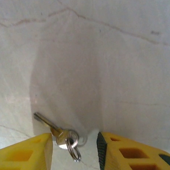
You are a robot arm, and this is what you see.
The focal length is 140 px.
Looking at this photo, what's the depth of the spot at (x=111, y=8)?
67 millimetres.
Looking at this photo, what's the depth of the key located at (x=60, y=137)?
91 millimetres.
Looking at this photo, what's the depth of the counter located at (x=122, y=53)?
74 millimetres.
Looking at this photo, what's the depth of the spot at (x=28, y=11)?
69 millimetres.
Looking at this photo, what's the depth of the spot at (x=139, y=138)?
92 millimetres.
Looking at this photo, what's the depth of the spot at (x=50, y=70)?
79 millimetres.
